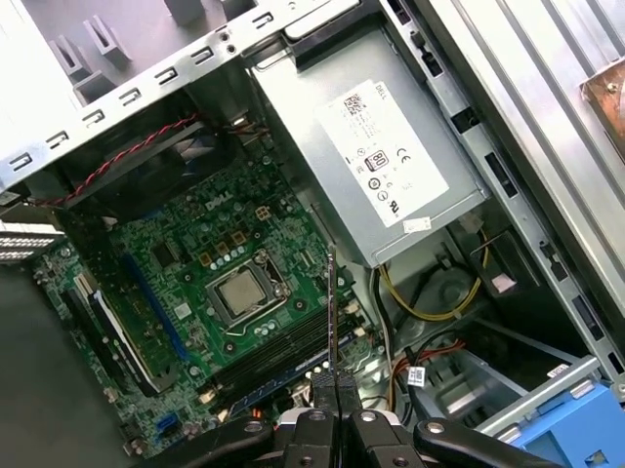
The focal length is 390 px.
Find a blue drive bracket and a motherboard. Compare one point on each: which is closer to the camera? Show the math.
Blue drive bracket: at (576, 433), depth ≈ 20.5 cm
Motherboard: at (191, 304), depth ≈ 35.4 cm
Depths: 20.5 < 35.4
Answer: blue drive bracket
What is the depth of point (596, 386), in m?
0.211
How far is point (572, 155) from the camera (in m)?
0.382
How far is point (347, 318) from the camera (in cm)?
34.6
